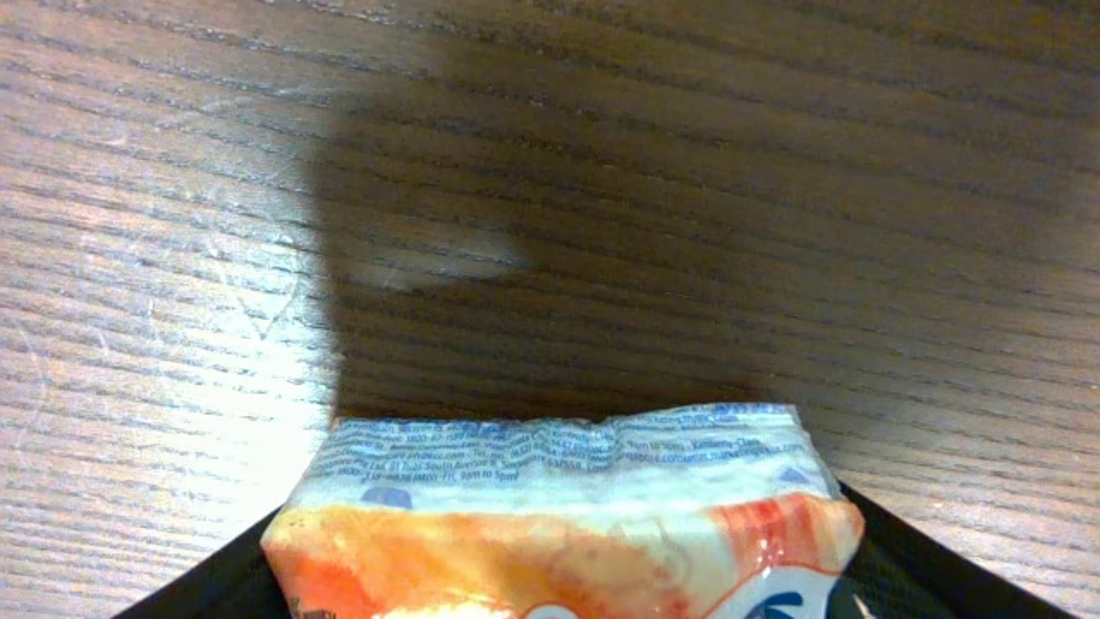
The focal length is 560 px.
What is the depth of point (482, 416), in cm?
9.1
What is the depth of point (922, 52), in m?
0.068
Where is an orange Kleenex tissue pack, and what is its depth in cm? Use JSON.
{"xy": [666, 513], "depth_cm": 6.5}
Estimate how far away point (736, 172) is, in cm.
7.4
